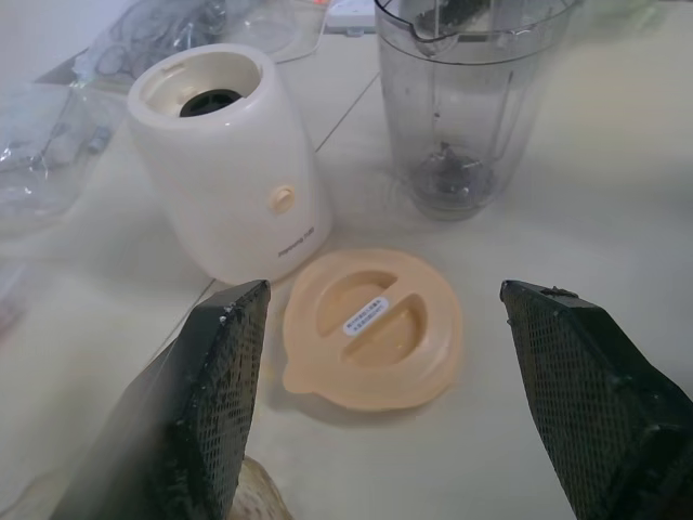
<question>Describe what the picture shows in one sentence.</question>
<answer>A gripper's two dark textured fingers reach over a white surface holding a round peach-coloured lid, a white appliance base and a clear container, with clear plastic bags in the background.</answer>
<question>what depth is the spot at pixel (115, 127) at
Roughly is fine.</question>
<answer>Roughly 505 millimetres</answer>
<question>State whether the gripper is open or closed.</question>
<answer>It is open.</answer>
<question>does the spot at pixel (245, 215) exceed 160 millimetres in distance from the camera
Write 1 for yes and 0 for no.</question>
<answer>1</answer>
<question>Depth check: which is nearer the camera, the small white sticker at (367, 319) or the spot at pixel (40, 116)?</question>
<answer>The small white sticker at (367, 319)</answer>
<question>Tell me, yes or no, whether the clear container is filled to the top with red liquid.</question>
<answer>No, it isn't.</answer>
